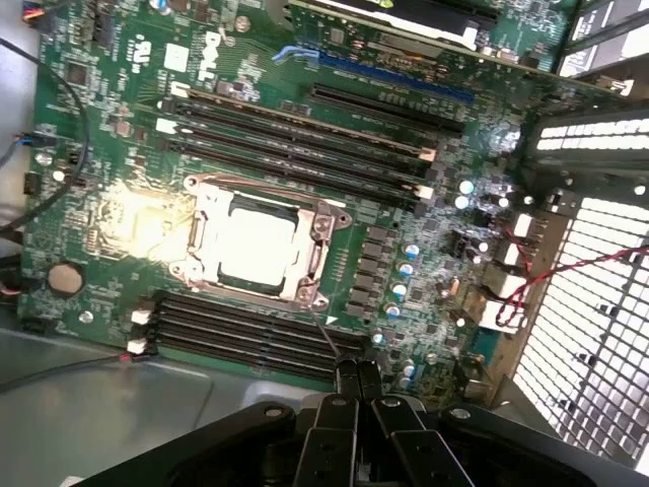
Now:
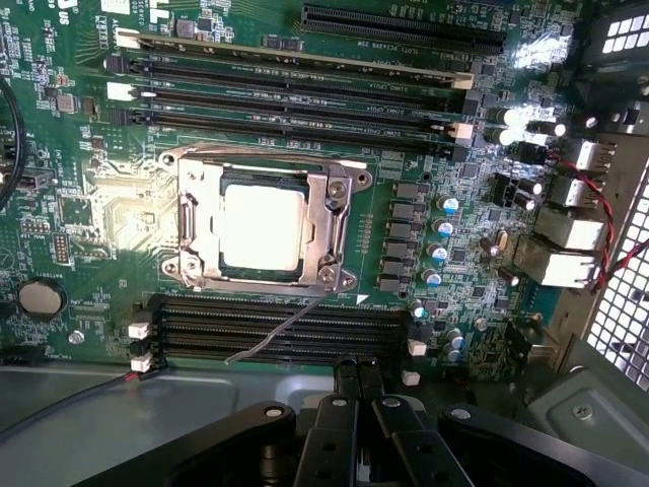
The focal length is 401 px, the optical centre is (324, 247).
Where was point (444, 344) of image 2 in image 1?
[398, 372]
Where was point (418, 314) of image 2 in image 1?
[376, 339]
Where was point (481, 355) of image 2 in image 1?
[430, 387]
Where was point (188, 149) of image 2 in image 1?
[208, 176]
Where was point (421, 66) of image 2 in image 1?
[398, 139]
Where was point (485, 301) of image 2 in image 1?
[436, 338]
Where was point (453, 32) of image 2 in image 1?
[426, 118]
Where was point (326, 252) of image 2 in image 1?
[305, 274]
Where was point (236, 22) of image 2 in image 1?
[262, 88]
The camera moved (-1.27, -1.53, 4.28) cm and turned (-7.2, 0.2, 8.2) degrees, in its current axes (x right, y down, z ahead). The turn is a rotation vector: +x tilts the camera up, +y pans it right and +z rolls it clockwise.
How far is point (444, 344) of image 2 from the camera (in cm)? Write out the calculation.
In image 1: (398, 372)
Lens distortion: small
Corrected for the turn = (398, 372) rotated by (7.2, -0.2, -8.2) degrees = (407, 307)
Parallax in x = 407 - 444 = -37 px
Pixels from centre = 407 - 324 = 83 px
Depth = (focal length × move right - pixels from centre × move ahead) / parallax = (401 × (-1.27) - 83 × 4.28) / (-37) = (-509.27 - 355.24) / (-37) = -864.51 / (-37) = 23.4 cm
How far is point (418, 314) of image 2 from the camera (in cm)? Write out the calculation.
In image 1: (376, 339)
Lens distortion: small
Corrected for the turn = (376, 339) rotated by (7.2, -0.2, -8.2) degrees = (382, 279)
Parallax in x = 382 - 418 = -36 px
Pixels from centre = 382 - 324 = 58 px
Depth = (focal length × move right - pixels from centre × move ahead) / parallax = (401 × (-1.27) - 58 × 4.28) / (-36) = (-509.27 - 248.24) / (-36) = -757.51 / (-36) = 21.0 cm
